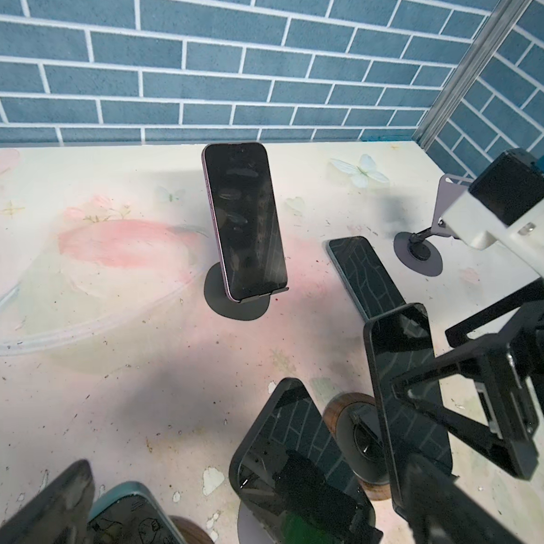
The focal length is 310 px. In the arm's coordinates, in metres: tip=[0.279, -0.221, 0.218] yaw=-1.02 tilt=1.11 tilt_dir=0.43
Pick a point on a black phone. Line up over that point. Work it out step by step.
Black phone: at (294, 434)
Where the gripper would land: (183, 514)
Offset right in the picture ≈ 0.055 m
Offset up in the picture ≈ 0.032 m
Picture right, in the arm's axes = (cos(yaw), sin(yaw)) = (cos(-1.02), sin(-1.02)) = (0.523, -0.852)
Picture up, in the arm's axes = (-sin(yaw), cos(yaw)) = (0.852, 0.523)
Move = offset right * picture right + offset up * picture up = 0.055 * (0.523, -0.852) + 0.032 * (0.852, 0.523) = (0.056, -0.030) m
Goal = tip + move = (0.279, -0.221) + (0.056, -0.030) = (0.335, -0.251) m
Length of the move = sqrt(0.056^2 + (-0.030)^2) = 0.064 m
Lined up to begin with (within 0.02 m)? 0.064 >= 0.02, so no
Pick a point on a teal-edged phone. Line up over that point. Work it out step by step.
Teal-edged phone: at (125, 517)
Where the gripper would land: (183, 514)
Offset right in the picture ≈ -0.036 m
Offset up in the picture ≈ -0.009 m
Picture right, in the arm's axes = (cos(yaw), sin(yaw)) = (cos(-1.02), sin(-1.02)) = (0.523, -0.852)
Picture up, in the arm's axes = (-sin(yaw), cos(yaw)) = (0.852, 0.523)
Move = offset right * picture right + offset up * picture up = -0.036 * (0.523, -0.852) + (-0.009) * (0.852, 0.523) = (-0.026, 0.026) m
Goal = tip + move = (0.279, -0.221) + (-0.026, 0.026) = (0.253, -0.195) m
Length of the move = sqrt((-0.026)^2 + 0.026^2) = 0.037 m
Lined up to begin with (within 0.02 m)? 0.037 >= 0.02, so no
